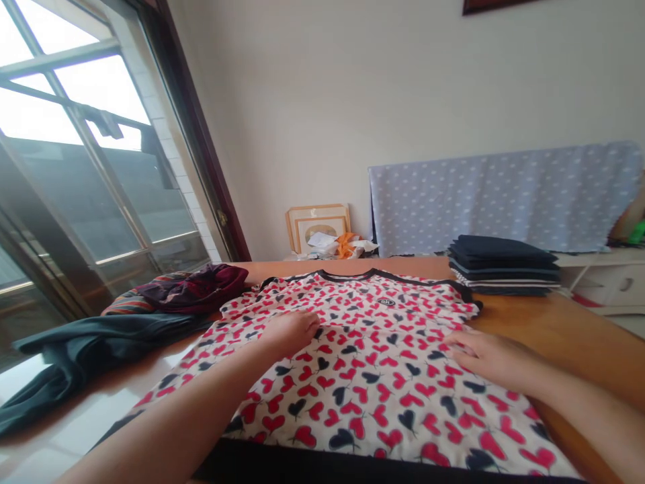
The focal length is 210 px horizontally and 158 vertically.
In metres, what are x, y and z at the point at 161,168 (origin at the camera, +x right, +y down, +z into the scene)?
(-1.644, -0.992, 2.254)

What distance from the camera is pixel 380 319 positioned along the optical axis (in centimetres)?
47.3

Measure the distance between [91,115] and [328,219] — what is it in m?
2.044

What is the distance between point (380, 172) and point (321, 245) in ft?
2.336

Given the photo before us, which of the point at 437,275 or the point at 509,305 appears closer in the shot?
the point at 509,305

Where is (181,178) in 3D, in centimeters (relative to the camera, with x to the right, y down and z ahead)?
(-89.6, -53.3, 139.6)

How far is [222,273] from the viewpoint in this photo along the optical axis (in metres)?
0.663

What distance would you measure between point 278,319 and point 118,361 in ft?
1.093

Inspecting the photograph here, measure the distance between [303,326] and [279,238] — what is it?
55.45 inches

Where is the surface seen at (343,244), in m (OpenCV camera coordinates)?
(0.140, 0.029, 1.425)

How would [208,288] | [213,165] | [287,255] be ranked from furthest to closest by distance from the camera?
[287,255] > [213,165] > [208,288]

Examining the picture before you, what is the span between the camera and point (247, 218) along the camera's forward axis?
1.680 metres

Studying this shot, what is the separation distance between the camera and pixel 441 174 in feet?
3.943

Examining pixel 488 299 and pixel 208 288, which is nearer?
pixel 488 299

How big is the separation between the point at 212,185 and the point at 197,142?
0.993 feet

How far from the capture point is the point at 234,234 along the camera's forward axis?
155.1 centimetres

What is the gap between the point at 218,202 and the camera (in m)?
1.401

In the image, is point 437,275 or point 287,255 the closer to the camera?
point 437,275

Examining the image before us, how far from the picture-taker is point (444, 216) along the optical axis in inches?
51.92

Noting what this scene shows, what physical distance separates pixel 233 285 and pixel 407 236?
1128 millimetres

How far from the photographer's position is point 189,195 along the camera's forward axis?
1458 mm

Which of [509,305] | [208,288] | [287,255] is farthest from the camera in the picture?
[287,255]

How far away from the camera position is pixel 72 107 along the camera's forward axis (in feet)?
5.361
